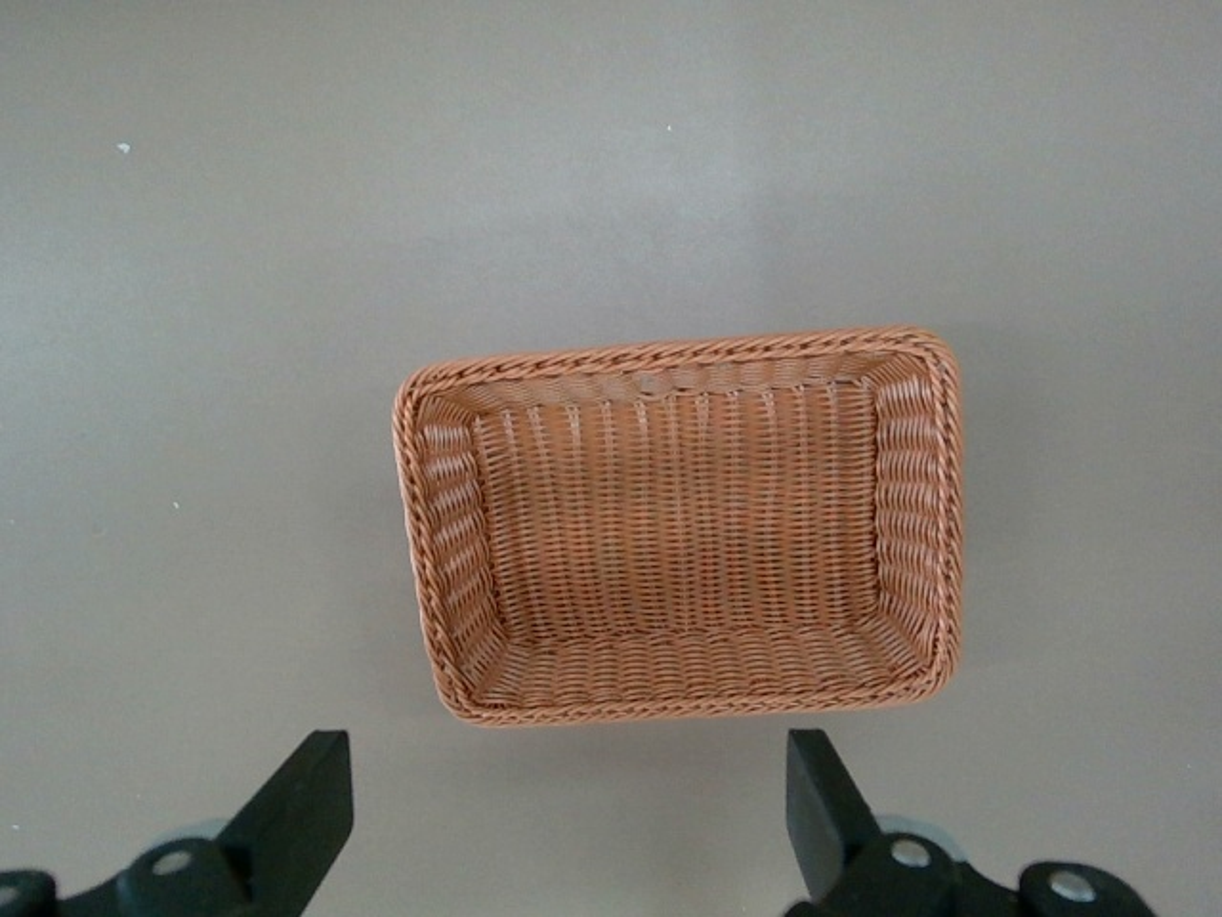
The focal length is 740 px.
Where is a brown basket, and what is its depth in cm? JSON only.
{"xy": [684, 526], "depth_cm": 50.9}
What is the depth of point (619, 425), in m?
0.498
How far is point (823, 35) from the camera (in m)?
0.451
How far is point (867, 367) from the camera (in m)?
0.465
